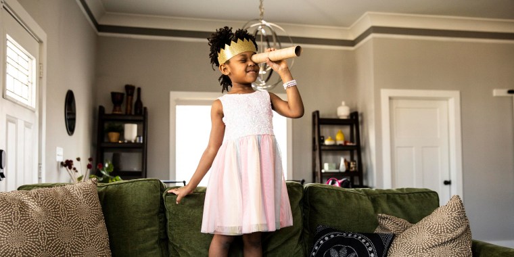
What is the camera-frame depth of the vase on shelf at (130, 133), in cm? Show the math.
Edges: (130, 123), (130, 141)
Real size across the view ≈ 19.9 cm
Size in pixels = 141 − 123 = 18 px
Focal length ≈ 500 px
Depth = focal length × real size ÷ size in pixels = 500 × 19.9 ÷ 18 = 552.8 cm
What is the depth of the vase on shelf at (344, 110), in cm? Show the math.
Edges: (343, 100), (343, 118)
Real size across the view ≈ 20.9 cm
Size in pixels = 118 − 100 = 18 px
Depth = focal length × real size ÷ size in pixels = 500 × 20.9 ÷ 18 = 580.6 cm
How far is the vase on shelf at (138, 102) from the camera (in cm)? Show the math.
Edges: (139, 87), (137, 115)
Real size across the view ≈ 31.1 cm
Size in pixels = √((139 − 137)² + (115 − 87)²) = 28 px
Depth = focal length × real size ÷ size in pixels = 500 × 31.1 ÷ 28 = 555.4 cm
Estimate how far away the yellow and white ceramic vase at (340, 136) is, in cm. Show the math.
Edges: (339, 129), (340, 144)
Real size across the view ≈ 17.5 cm
Size in pixels = √((340 − 339)² + (144 − 129)²) = 15 px
Depth = focal length × real size ÷ size in pixels = 500 × 17.5 ÷ 15 = 583.3 cm
